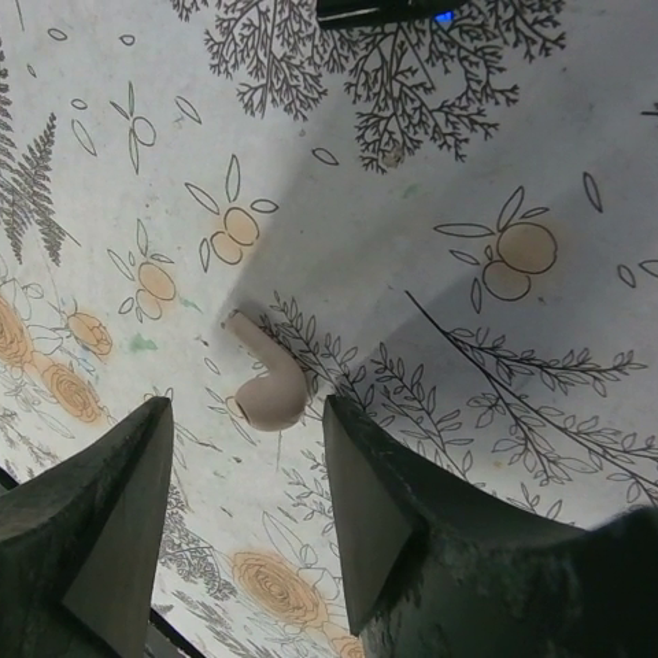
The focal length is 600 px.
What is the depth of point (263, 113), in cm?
11.8
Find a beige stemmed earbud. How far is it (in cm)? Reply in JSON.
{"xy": [267, 384], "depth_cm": 15.2}
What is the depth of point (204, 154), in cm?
13.1
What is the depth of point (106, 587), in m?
0.082
